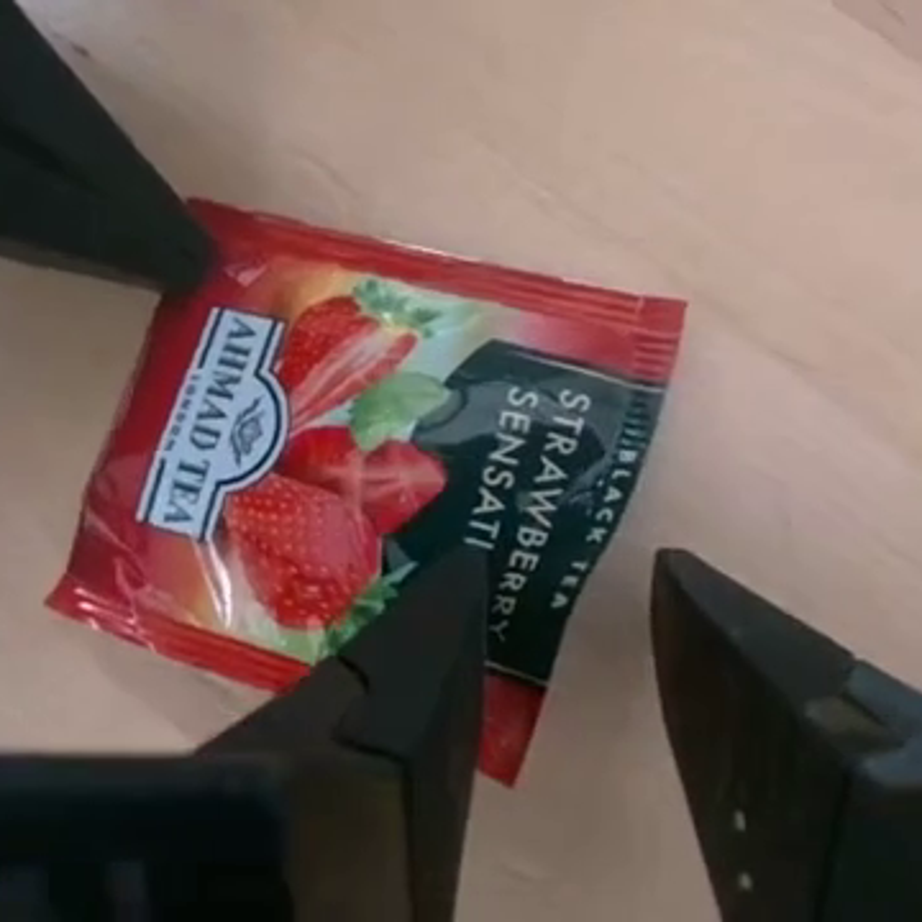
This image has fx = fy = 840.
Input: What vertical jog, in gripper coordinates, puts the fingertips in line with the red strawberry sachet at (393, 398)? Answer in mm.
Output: Shift 24 millimeters up.
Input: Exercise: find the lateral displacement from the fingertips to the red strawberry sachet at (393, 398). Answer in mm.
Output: Just about 25 millimeters left.
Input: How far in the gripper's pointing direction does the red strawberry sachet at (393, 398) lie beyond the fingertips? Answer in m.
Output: Close to 0.013 meters.
